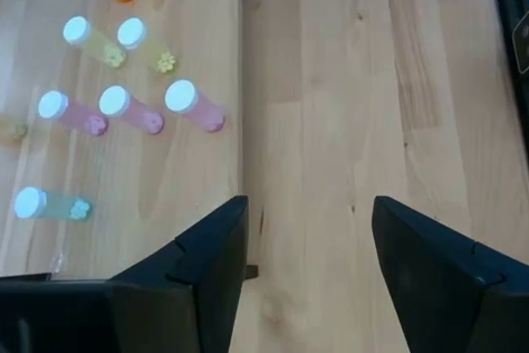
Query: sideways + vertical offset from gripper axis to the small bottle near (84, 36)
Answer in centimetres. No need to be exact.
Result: Left: 19 cm and up: 5 cm
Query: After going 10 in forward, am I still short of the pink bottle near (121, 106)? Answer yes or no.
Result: No
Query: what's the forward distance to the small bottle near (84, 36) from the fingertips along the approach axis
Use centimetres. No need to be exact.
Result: 26 cm
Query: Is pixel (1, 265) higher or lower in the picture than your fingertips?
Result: Lower
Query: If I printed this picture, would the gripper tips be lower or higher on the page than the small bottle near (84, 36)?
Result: Lower
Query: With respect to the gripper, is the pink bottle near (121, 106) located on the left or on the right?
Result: Left
